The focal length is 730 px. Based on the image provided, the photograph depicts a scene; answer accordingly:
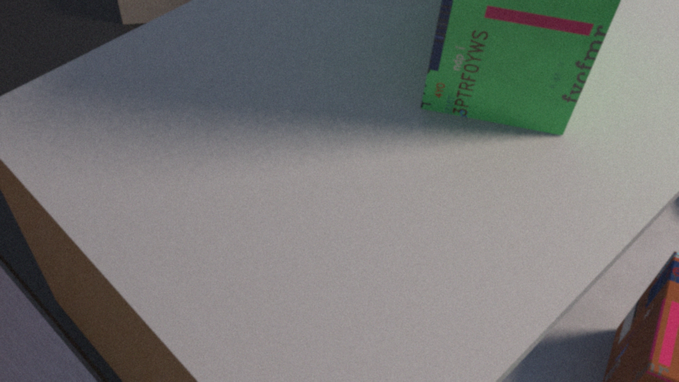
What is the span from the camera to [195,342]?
25.6 centimetres

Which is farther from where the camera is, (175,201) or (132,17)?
(132,17)

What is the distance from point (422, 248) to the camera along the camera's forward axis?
11.25 inches

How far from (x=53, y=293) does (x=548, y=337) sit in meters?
0.288

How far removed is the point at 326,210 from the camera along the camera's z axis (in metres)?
0.295

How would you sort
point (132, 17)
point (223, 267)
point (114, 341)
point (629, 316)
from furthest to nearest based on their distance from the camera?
point (132, 17), point (629, 316), point (114, 341), point (223, 267)

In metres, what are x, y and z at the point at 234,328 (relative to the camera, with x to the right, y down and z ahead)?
(-0.037, 0.049, 0.260)

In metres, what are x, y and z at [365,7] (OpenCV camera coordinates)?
(0.013, -0.094, 0.376)

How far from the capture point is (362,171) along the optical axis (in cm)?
30.8

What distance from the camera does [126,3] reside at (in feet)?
1.893

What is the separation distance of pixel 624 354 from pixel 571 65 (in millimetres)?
168

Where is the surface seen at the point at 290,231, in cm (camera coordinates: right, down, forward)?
(-1.9, 1.6, 28.7)

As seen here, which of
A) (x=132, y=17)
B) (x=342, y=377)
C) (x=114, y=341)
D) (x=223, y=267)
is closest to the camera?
(x=342, y=377)

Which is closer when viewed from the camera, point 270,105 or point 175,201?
point 175,201

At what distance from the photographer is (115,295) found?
27.5 centimetres

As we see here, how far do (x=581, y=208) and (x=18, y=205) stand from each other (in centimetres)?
24.9

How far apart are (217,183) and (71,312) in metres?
0.166

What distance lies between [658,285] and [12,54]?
482 millimetres

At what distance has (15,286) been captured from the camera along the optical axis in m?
1.412

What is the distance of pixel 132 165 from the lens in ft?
0.996

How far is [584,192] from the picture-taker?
30.8 cm
